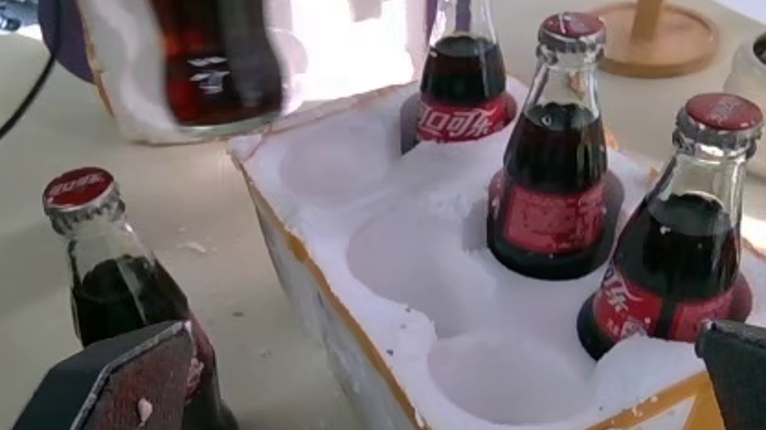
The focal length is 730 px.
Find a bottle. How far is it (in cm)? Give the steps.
Location: (673, 272)
Edge pixels: (648, 335), (759, 112)
Size in the image = sqrt((759 - 648)^2 + (335 - 112)^2) = 249 px
Actual size ≈ 9.4 cm
Depth = focal length * actual size / size in the image = 730 * 9.4 / 249 = 27.6 cm
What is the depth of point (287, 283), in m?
0.432
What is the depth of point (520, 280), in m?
0.362
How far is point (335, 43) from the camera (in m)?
0.550
